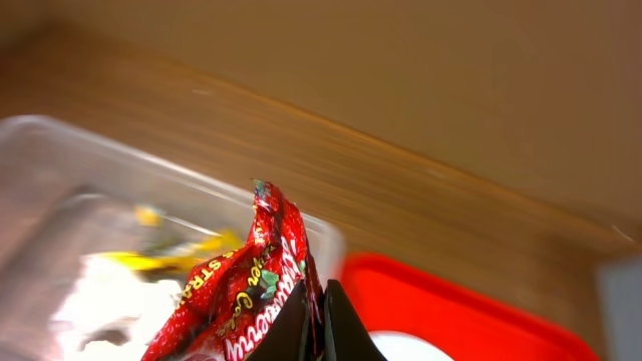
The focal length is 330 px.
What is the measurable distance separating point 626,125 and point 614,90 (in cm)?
5.0

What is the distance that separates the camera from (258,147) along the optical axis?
43.7 centimetres

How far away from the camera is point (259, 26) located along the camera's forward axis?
1.326 feet

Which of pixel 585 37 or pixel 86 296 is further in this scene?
pixel 585 37

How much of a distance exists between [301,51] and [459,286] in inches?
13.46

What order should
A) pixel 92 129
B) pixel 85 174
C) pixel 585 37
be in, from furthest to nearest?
pixel 92 129 > pixel 85 174 > pixel 585 37

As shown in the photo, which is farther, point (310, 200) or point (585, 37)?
point (310, 200)

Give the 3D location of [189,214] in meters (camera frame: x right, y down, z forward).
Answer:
(-0.140, 0.034, 0.343)

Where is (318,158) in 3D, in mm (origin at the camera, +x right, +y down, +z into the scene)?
(-4, -31, 443)

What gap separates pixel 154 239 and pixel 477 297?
357 millimetres

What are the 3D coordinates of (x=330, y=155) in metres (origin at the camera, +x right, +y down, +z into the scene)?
(0.012, -0.035, 0.447)

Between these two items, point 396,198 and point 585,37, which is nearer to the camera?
point 585,37

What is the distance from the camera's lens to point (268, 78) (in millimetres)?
463

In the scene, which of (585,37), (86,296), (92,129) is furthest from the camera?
(92,129)

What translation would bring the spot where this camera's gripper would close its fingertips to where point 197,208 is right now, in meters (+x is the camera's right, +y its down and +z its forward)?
(-0.123, -0.007, 0.228)

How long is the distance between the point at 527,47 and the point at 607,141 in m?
0.154

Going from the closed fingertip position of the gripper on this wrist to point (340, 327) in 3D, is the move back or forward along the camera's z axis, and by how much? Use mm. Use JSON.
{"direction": "back", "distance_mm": 30}

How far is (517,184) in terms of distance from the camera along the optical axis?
0.450 m

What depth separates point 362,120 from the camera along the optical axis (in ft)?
1.511

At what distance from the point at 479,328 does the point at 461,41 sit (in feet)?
0.999

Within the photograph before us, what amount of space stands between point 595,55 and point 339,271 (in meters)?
0.326

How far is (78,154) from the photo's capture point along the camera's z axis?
0.317m

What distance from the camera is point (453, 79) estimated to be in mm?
369

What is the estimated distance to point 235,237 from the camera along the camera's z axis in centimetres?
33.1

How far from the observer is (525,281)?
1.272ft

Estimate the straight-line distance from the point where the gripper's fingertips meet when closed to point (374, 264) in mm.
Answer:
279

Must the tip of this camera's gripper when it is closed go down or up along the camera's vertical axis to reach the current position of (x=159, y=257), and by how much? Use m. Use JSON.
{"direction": "down", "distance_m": 0.035}
